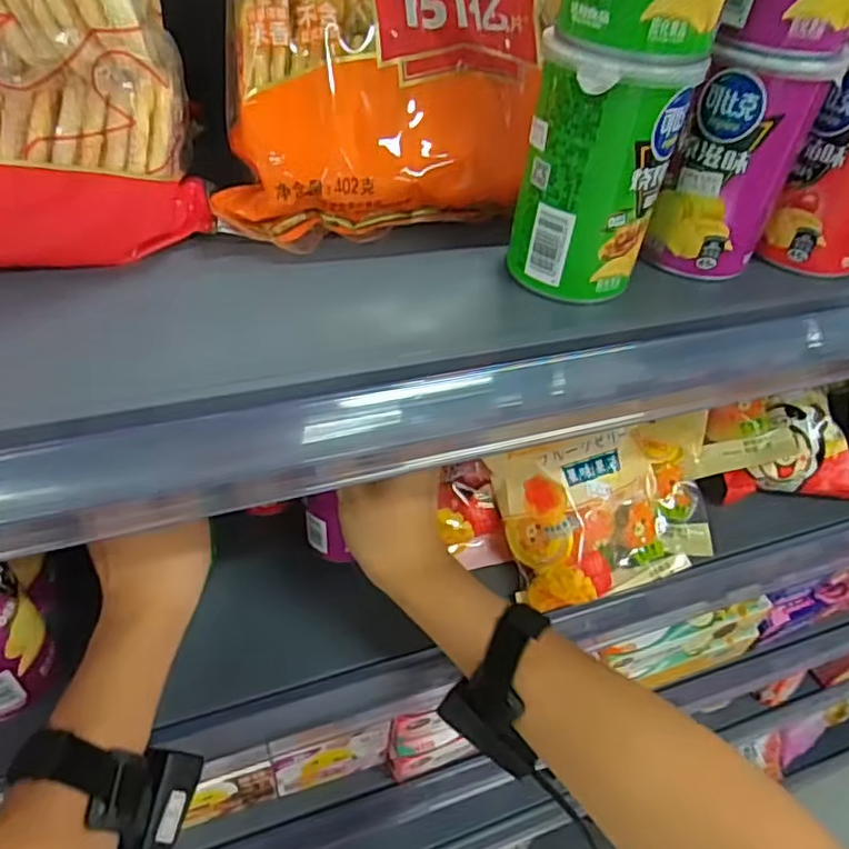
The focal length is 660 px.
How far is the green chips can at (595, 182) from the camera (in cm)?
32.2
